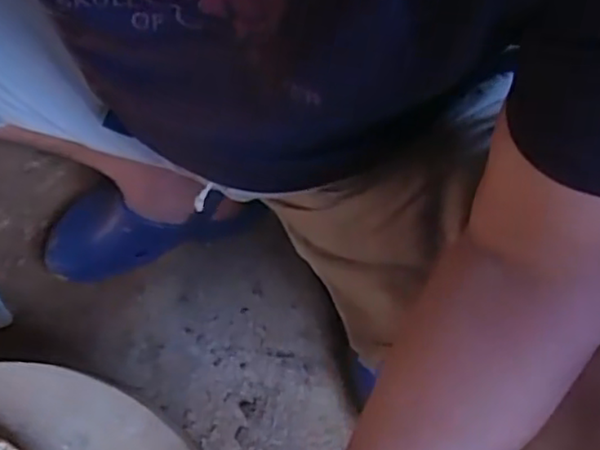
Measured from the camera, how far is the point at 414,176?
433mm

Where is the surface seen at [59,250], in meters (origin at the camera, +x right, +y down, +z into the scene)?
(-0.278, 0.029, 0.754)

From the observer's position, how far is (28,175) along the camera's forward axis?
831 millimetres

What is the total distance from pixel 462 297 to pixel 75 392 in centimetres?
31.5

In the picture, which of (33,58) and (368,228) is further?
(33,58)

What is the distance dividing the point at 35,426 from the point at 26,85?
0.274 meters

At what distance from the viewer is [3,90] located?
54.1 cm

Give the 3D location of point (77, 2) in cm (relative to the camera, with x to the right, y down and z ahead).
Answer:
(-11.1, -11.1, 31.8)

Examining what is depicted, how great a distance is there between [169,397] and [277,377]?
129mm

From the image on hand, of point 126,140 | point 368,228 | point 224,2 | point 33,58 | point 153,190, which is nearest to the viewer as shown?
point 224,2

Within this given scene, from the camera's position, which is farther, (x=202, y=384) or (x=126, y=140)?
(x=202, y=384)

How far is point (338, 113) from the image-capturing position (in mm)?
339

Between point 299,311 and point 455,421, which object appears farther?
point 299,311

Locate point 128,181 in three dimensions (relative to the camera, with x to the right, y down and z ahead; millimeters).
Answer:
(-185, -48, 699)

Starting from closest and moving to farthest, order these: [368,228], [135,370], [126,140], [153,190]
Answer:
[368,228]
[126,140]
[153,190]
[135,370]

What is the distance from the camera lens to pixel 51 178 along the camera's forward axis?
838 millimetres

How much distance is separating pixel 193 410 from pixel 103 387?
10.92 inches

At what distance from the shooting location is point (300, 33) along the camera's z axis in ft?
0.944

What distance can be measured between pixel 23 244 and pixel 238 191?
1.422ft

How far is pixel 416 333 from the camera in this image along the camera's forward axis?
37.0 cm

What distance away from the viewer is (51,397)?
499mm

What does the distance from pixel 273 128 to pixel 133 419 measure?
25.3 centimetres

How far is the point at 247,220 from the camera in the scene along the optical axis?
0.818 m
